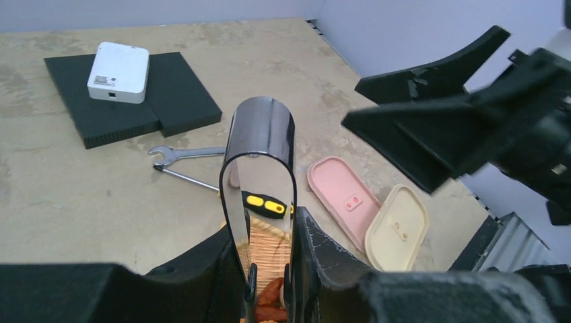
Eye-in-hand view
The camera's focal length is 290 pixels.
The spot at pixel column 50, row 105 to the spot at pixel column 550, row 167, how far? (in millimetres) 565 mm
I'm trying to figure out if the spot at pixel column 50, row 105 or the spot at pixel column 187, row 28 is closer to the camera. Which? the spot at pixel column 50, row 105
is the spot at pixel column 347, row 121 more distant from the lens than the spot at pixel column 25, row 30 nope
I want to know how far the spot at pixel column 524, row 215 is from the camera. (in millimetres) 637 mm
